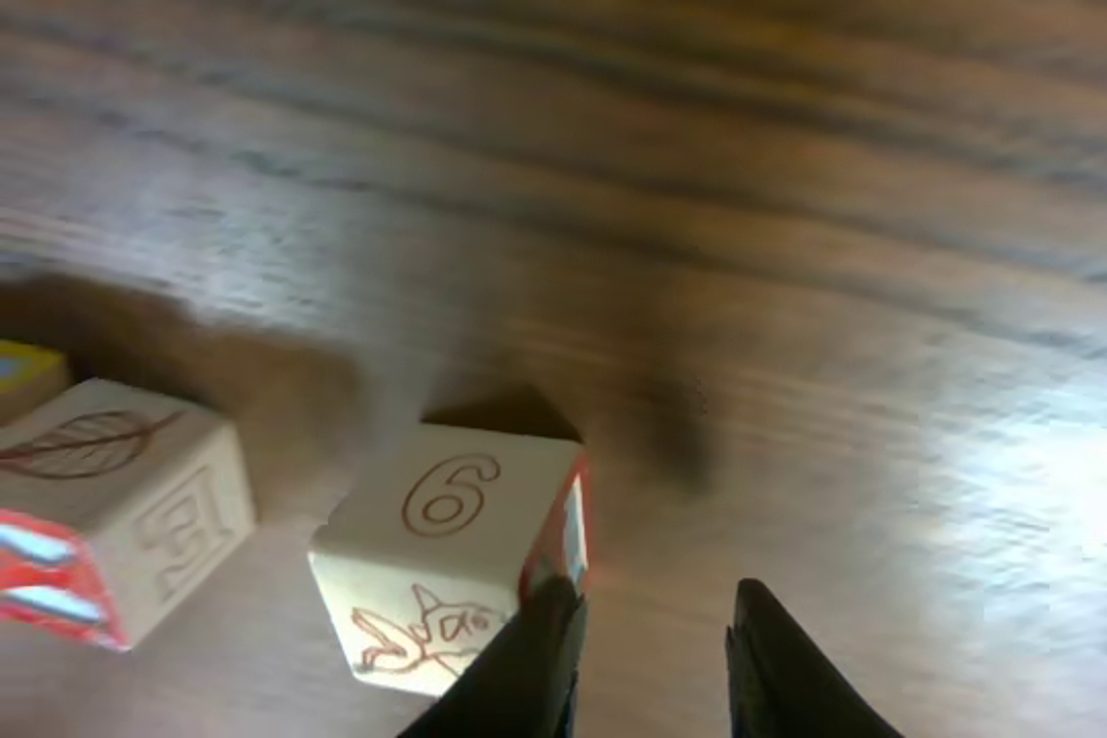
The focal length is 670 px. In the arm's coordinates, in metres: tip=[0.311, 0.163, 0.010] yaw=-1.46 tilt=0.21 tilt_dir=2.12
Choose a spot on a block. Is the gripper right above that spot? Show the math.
Block: pixel (126, 493)
Where the gripper would land: (672, 515)
Offset right in the picture ≈ -0.084 m
Offset up in the picture ≈ 0.008 m
Picture right, in the arm's axes = (cos(yaw), sin(yaw)) = (cos(-1.46), sin(-1.46)) = (0.111, -0.994)
Picture up, in the arm's axes = (-sin(yaw), cos(yaw)) = (0.994, 0.111)
Move = offset right × picture right + offset up × picture up = -0.084 × (0.111, -0.994) + 0.008 × (0.994, 0.111) = (-0.001, 0.084) m
Goal = tip + move = (0.311, 0.163) + (-0.001, 0.084) = (0.310, 0.247) m
Distance to move = √((-0.001)² + 0.084²) = 0.084 m
Lined up (within 0.02 m)? 0.084 ≥ 0.02, so no
